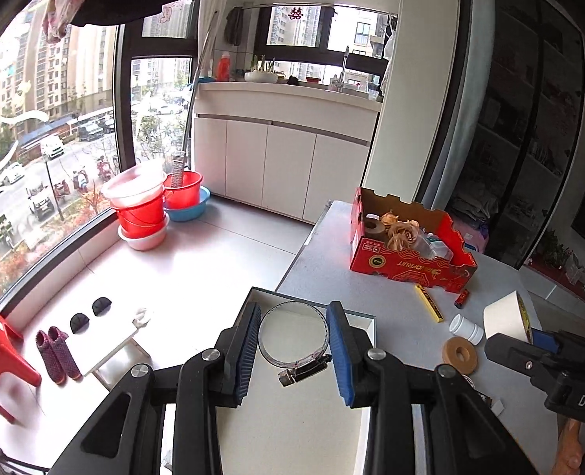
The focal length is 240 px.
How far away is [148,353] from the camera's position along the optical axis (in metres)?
0.740

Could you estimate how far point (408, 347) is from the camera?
1.134ft

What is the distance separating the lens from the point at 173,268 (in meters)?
1.120

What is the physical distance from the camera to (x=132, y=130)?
1.075 meters

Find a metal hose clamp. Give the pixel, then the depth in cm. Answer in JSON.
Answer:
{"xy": [295, 342], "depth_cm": 11.5}

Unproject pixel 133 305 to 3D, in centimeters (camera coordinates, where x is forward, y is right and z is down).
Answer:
(89.8, -72.7, 30.0)

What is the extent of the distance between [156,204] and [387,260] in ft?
3.759

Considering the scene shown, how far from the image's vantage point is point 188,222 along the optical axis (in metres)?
1.446

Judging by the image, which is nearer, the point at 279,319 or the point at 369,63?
the point at 279,319

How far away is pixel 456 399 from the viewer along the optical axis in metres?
0.048

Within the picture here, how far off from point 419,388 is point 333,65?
75.36 inches

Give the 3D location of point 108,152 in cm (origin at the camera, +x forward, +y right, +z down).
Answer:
(103.2, -105.8, -50.7)

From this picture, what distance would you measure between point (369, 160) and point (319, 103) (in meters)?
0.390

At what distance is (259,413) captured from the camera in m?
0.238

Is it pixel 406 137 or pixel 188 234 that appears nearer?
pixel 406 137

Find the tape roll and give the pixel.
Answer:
(509, 316)

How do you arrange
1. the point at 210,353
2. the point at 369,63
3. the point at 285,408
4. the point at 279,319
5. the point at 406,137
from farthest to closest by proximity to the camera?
the point at 369,63, the point at 406,137, the point at 285,408, the point at 279,319, the point at 210,353

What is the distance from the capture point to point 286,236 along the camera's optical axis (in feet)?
4.738

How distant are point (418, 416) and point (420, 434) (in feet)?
0.098

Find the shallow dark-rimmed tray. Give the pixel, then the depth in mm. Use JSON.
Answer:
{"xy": [371, 324], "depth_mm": 347}
